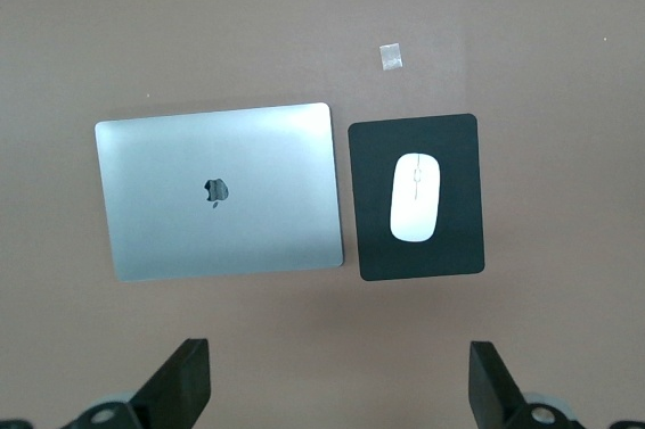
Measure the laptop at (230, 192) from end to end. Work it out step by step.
True size ≈ 30.2 cm
Edges: (105, 203), (335, 184)
Size in pixels = √((335 - 105)² + (203 - 184)²) = 231 px
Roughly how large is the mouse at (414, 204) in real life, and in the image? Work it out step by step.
True size ≈ 11.4 cm
Edges: (411, 242), (419, 152)
Size in pixels = √((419 - 411)² + (242 - 152)²) = 90 px
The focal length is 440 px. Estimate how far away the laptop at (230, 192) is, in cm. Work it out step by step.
Depth = focal length × true size / size in pixels = 440 × 30.2 / 231 = 57.5 cm
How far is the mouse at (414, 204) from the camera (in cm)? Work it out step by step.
Depth = focal length × true size / size in pixels = 440 × 11.4 / 90 = 55.7 cm
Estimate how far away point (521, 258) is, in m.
0.573
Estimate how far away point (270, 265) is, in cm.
57.4
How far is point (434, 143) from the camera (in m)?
0.560
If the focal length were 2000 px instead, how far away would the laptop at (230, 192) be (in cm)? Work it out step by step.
Depth = focal length × true size / size in pixels = 2000 × 30.2 / 231 = 261.5 cm
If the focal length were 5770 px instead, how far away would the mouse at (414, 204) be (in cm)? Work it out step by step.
Depth = focal length × true size / size in pixels = 5770 × 11.4 / 90 = 730.9 cm
